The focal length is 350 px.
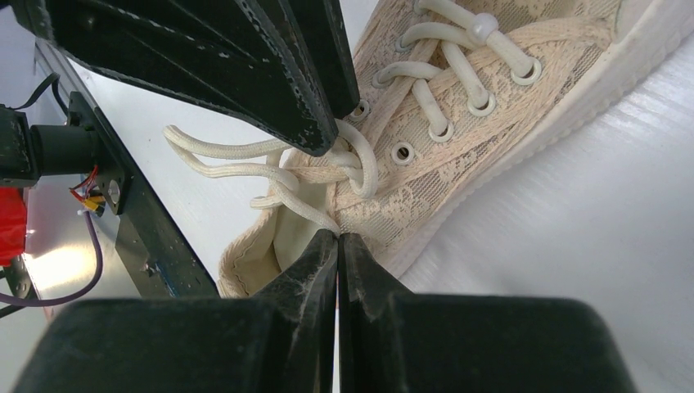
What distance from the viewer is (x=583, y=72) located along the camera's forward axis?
0.352 feet

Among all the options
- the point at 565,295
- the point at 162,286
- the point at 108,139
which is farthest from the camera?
the point at 108,139

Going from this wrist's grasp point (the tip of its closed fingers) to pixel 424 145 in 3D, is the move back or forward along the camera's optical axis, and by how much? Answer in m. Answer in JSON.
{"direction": "back", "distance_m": 0.021}

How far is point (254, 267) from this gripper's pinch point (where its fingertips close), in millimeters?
52

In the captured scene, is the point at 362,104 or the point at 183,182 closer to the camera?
the point at 362,104

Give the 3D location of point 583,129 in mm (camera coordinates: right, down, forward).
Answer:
(99, -27, 144)

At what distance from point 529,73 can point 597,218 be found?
0.074 metres

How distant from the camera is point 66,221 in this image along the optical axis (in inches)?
24.40

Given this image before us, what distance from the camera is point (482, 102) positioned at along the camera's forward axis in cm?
11.7

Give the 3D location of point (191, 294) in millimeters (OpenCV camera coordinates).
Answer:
(-155, 101, 358)

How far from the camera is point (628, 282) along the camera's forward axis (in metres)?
0.141

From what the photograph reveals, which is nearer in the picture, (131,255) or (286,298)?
(286,298)

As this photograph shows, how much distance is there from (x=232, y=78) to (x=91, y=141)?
459 mm

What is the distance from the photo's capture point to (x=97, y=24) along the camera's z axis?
0.305 feet

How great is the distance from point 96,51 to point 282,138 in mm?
55

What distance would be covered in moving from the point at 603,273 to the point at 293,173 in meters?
0.135

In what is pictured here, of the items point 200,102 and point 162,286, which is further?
point 162,286

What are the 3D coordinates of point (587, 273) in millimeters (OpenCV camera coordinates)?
(104, 34, 149)

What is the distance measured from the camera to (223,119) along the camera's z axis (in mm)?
296

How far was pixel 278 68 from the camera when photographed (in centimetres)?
9.2

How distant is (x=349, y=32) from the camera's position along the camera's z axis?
210mm

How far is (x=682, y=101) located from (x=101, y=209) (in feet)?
1.935

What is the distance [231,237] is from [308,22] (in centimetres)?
24.0

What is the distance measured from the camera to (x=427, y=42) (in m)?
0.126

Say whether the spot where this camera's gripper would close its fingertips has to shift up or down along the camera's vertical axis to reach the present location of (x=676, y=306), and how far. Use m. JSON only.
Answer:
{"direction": "down", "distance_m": 0.024}

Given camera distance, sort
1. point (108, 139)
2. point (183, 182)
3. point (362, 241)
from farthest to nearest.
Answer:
point (108, 139), point (183, 182), point (362, 241)

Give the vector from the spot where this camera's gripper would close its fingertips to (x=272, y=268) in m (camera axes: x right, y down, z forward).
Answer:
(-0.034, 0.019, 0.031)
